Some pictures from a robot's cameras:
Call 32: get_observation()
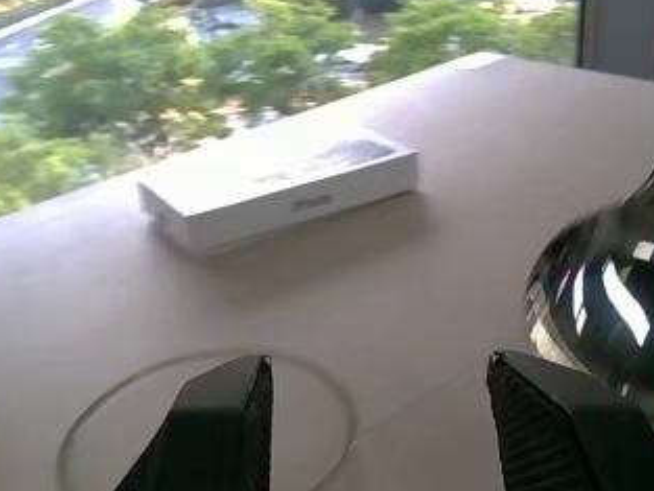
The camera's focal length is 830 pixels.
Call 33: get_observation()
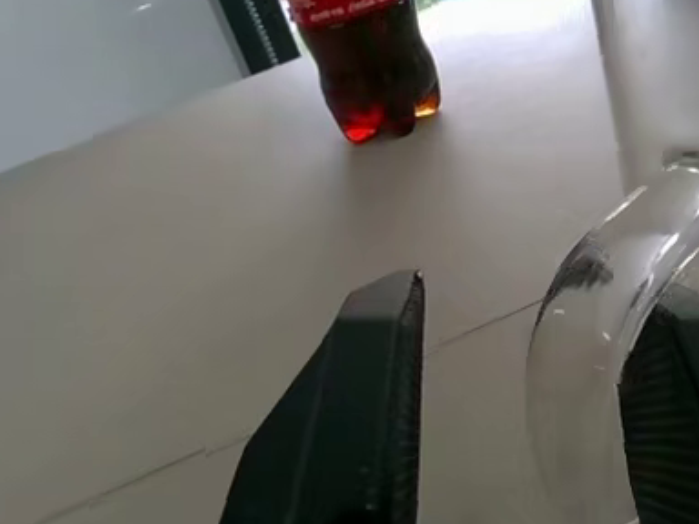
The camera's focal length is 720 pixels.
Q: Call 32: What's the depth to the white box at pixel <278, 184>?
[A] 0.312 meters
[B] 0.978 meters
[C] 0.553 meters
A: C
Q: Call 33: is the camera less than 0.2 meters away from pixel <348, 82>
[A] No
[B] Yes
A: A
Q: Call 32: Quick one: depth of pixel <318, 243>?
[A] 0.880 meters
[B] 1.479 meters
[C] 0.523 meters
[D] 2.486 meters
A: C
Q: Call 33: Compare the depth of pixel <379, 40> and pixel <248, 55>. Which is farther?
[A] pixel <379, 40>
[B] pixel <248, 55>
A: B
